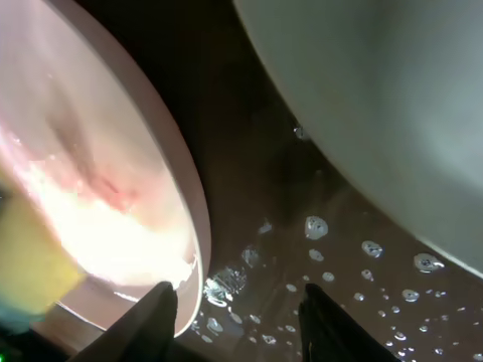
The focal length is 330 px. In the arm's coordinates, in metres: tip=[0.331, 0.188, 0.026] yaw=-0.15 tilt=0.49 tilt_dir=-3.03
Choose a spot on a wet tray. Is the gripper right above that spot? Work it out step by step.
Wet tray: pixel (339, 250)
Going straight down, the gripper lands at: (276, 234)
Offset right in the image: about 0.023 m
Offset up in the image: about 0.001 m
Image right, in the arm's axes = (cos(yaw), sin(yaw)) = (cos(-0.15), sin(-0.15)) = (0.989, -0.149)
Image up, in the arm's axes = (-sin(yaw), cos(yaw)) = (0.149, 0.989)
Move = offset right * image right + offset up * image up = 0.023 * (0.989, -0.149) + 0.001 * (0.149, 0.989) = (0.023, -0.002) m
Goal = tip + move = (0.331, 0.188) + (0.023, -0.002) = (0.354, 0.186) m
Distance to move = sqrt(0.023^2 + (-0.002)^2) = 0.023 m
Lined up (within 0.02 m)? 0.023 >= 0.02, so no
